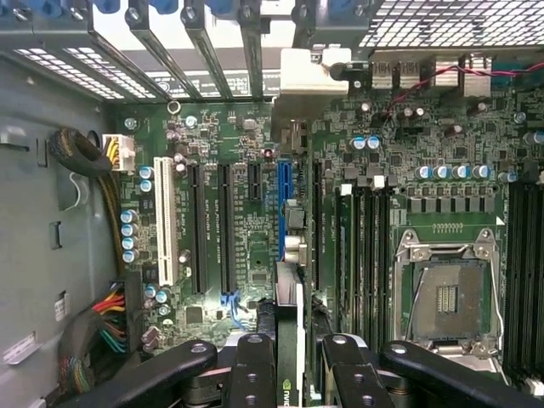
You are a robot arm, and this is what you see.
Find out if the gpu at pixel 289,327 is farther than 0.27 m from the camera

No.

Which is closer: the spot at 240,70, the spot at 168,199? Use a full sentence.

Looking at the spot at 240,70 and the spot at 168,199, what sits nearer the lens is the spot at 240,70.

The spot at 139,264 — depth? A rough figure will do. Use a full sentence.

The camera is separated from the spot at 139,264 by 0.23 m.

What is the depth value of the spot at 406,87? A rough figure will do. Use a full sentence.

The photo places the spot at 406,87 at a depth of 0.21 m.

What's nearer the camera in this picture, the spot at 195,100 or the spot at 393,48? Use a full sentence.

Looking at the spot at 195,100 and the spot at 393,48, what sits nearer the lens is the spot at 393,48.

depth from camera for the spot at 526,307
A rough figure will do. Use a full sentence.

In camera coordinates, the spot at 526,307 has a depth of 0.24 m.

